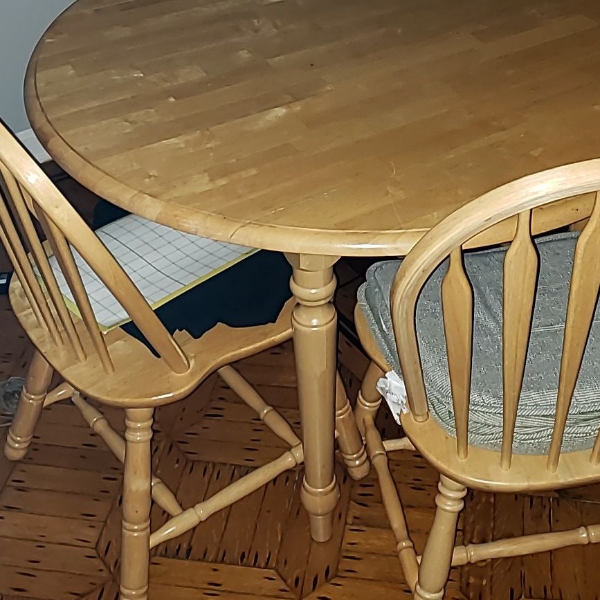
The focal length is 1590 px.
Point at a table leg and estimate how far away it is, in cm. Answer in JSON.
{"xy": [320, 389], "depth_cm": 234.4}
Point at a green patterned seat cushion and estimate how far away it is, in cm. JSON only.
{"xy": [536, 352], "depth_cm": 222.7}
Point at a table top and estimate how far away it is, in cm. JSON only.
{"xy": [350, 82], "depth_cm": 237.1}
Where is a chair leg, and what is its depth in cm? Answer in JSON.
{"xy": [430, 586], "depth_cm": 229.8}
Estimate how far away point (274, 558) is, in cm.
255.6
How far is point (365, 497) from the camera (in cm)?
266.5
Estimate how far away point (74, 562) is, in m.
2.547
